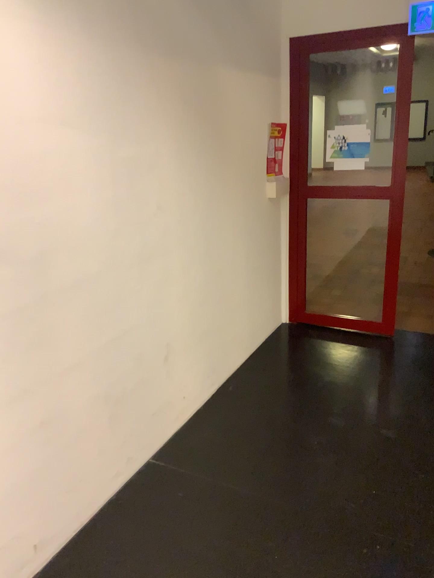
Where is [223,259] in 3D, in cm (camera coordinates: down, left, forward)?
(-14, -5, 290)

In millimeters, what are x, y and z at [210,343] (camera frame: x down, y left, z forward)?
(360, 35, 2863)

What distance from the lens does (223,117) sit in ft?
8.93

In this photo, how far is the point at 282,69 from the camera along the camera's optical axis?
3332 millimetres

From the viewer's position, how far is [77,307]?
1827 mm

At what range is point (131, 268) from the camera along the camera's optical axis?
2.11m

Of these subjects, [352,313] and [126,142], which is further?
[352,313]

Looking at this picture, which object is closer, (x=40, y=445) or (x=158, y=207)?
(x=40, y=445)

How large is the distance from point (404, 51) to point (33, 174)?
256cm

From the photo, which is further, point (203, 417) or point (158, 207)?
point (203, 417)

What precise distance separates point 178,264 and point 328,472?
3.99 feet

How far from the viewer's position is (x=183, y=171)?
2.40 meters

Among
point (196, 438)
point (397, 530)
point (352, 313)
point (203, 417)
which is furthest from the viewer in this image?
point (352, 313)

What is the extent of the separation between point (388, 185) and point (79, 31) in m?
2.36

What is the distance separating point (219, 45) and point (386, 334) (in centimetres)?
229

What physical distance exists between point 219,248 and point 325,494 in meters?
1.42

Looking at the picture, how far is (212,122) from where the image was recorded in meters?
2.61

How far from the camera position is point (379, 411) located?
8.76 feet

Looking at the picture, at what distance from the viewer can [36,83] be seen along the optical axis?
1.54m

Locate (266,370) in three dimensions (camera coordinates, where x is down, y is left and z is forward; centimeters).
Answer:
(58, -33, 317)

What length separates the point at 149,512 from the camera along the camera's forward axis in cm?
201

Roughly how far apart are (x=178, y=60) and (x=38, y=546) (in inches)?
83.6

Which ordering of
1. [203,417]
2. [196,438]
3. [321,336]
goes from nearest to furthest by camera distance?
1. [196,438]
2. [203,417]
3. [321,336]
